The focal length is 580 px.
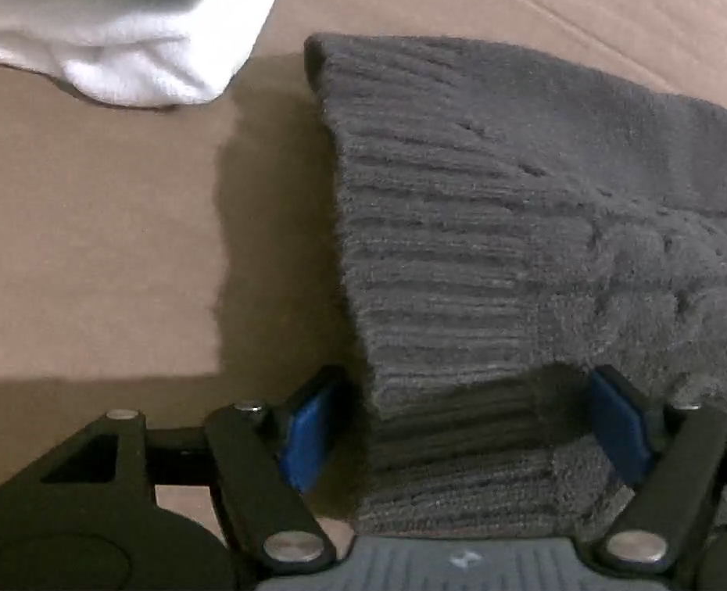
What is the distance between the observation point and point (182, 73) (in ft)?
0.531

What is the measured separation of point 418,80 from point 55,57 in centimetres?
11.8

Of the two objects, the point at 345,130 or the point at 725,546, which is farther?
the point at 345,130

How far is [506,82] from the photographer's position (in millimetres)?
174

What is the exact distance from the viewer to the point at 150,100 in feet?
0.554

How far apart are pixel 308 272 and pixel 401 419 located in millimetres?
54

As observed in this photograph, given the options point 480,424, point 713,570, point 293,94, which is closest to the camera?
point 713,570

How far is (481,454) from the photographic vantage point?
138mm

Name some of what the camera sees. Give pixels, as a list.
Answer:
- brown worktop (63, 244)

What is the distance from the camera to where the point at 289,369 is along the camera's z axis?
158 mm

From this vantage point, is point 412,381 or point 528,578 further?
point 412,381

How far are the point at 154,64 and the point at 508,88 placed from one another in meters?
0.111

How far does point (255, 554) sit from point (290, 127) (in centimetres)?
14.8

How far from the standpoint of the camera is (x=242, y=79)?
189mm

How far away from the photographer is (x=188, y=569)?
0.062m

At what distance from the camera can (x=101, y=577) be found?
0.059m

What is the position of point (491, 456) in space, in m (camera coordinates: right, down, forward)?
(0.030, 0.040, 0.138)

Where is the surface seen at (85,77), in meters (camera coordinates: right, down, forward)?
(-0.090, -0.065, 0.160)
